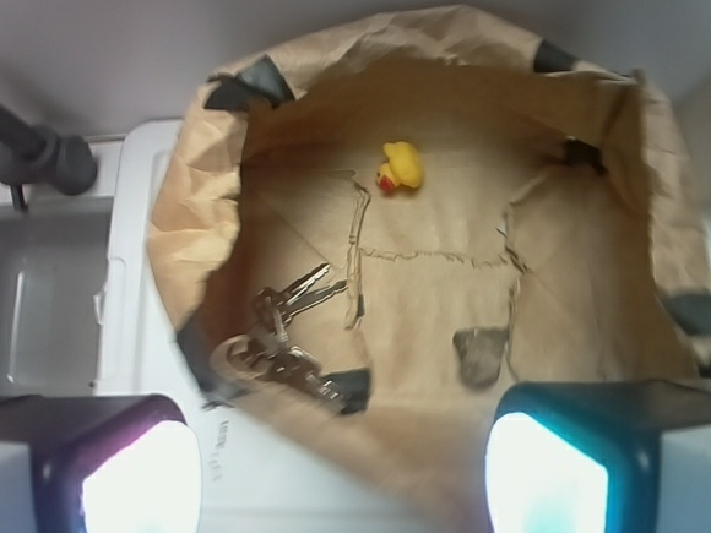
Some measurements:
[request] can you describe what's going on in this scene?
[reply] a crumpled sheet of brown paper with dark patches is spread over a white surface, with a small toy duck and a bunch of metal keys on it. a grey basin and a dark fixture are off to the left. two dark gripper fingers with bright glowing patches show at the bottom.
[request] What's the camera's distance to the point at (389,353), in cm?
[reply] 26.0 centimetres
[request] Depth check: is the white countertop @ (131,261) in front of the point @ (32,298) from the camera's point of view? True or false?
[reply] True
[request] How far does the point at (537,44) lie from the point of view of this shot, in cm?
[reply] 19.6 centimetres
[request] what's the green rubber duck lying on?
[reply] the duck is actually yellow, and it's lying on creased brown paper.
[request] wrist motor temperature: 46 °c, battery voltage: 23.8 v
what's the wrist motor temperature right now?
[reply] the wrist motor is at 46 °c.
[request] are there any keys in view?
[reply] yes, there's a bunch of metal keys on the left side of the paper.
